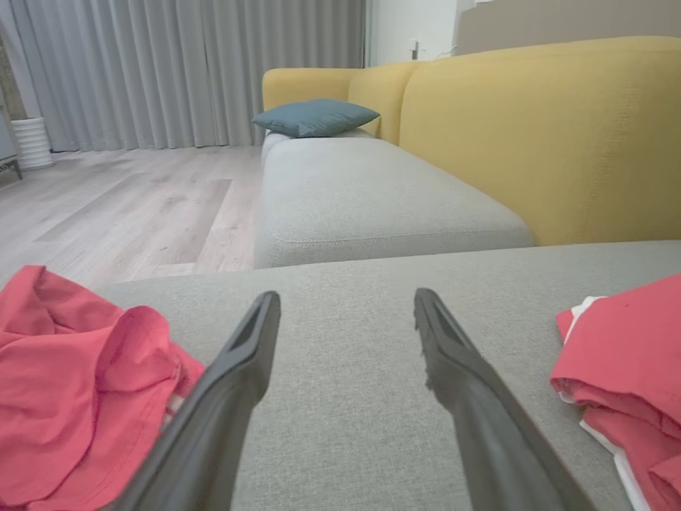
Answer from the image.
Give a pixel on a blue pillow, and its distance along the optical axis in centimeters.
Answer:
(x=316, y=117), 163cm
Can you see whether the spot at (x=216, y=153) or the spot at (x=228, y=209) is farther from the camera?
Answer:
the spot at (x=216, y=153)
